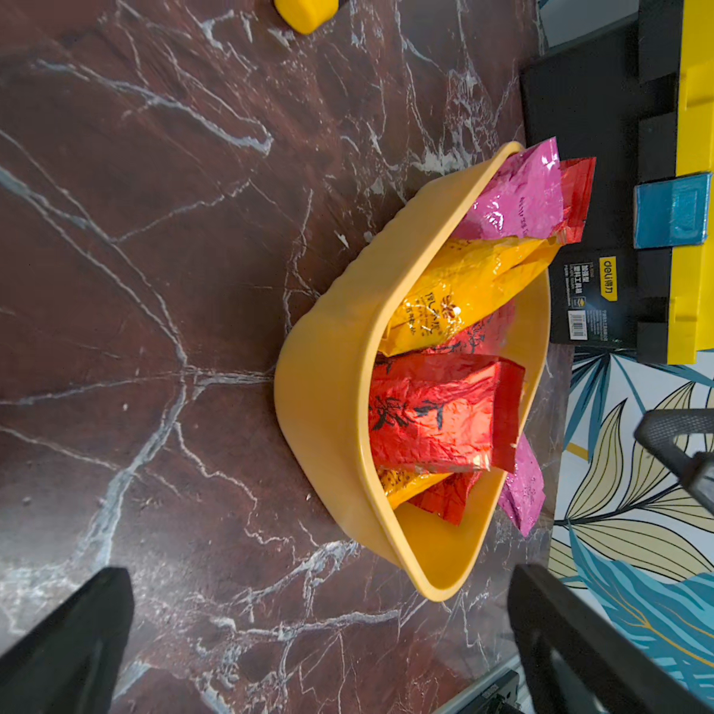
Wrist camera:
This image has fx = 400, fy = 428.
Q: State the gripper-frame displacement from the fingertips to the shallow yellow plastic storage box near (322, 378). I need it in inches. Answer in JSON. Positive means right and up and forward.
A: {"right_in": 0.1, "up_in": 0.4, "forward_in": 3.0}
